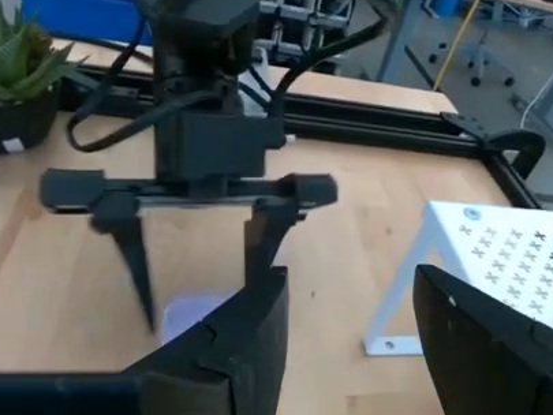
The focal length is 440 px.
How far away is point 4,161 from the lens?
39.4cm

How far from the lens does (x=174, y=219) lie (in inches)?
14.97

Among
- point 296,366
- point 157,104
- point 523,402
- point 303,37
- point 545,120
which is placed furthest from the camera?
point 545,120

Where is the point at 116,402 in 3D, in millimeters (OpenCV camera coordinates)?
(-13, 15, 36)

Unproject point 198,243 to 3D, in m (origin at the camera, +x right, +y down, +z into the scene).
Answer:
(-0.063, 0.030, 0.366)

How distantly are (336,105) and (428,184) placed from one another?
0.150 m

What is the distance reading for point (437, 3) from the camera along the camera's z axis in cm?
365.9

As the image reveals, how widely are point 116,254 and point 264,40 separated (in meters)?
1.806

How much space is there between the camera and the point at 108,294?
1.038 feet

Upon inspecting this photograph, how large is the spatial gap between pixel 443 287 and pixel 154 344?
24.7 cm

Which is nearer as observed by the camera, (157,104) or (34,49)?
(157,104)

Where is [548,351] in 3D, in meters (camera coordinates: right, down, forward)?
(0.039, 0.021, 0.060)

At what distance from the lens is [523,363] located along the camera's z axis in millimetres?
58

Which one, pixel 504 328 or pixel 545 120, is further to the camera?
pixel 545 120

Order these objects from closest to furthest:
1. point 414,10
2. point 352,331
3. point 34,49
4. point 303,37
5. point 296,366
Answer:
point 296,366 < point 352,331 < point 34,49 < point 303,37 < point 414,10

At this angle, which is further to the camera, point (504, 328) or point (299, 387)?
point (299, 387)

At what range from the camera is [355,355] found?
1.030 ft

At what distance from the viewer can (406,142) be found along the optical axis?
1.743 ft

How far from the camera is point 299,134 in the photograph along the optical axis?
0.508 m

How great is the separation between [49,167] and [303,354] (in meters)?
0.273

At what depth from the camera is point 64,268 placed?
1.071 feet

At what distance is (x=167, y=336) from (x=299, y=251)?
15.1cm

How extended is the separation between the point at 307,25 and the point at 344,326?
1839 mm
